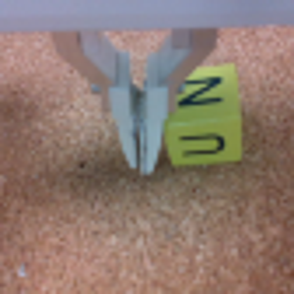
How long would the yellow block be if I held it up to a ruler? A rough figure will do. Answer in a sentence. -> I'd say 2 in.
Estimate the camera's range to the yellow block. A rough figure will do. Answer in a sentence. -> It's roughly 6 in from the lens.
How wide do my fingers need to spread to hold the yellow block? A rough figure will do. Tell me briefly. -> Just about 1 in.
